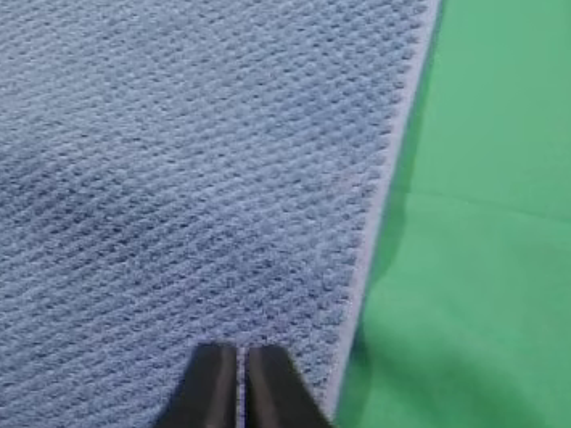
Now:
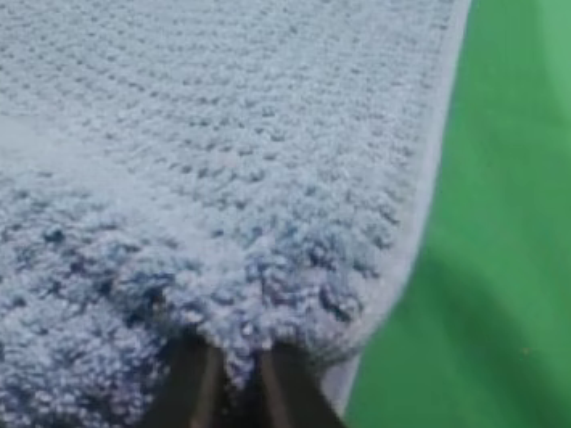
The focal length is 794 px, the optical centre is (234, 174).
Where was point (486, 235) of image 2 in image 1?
[515, 333]
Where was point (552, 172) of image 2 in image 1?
out of view
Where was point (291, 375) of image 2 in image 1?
on the gripper
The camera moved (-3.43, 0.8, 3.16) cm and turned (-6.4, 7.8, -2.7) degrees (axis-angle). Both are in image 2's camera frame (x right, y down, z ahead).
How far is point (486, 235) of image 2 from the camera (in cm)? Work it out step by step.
Match in image 1: (515, 333)
Lens distortion: small
Without the rotation = (515, 333) rotated by (6.4, -7.8, 2.7) degrees = (389, 248)
Parallax in x = 389 - 486 = -97 px
Pixels from centre = 389 - 234 = 155 px
Depth = (focal length × move right - pixels from centre × move ahead) / parallax = (794 × (-3.43) - 155 × 3.16) / (-97) = (-2723.42 - 489.8) / (-97) = -3213.22 / (-97) = 33.1 cm
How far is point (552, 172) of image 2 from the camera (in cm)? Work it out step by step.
Match in image 1: out of view, so can't triangulate
Depth by eye ≈ 33.7 cm
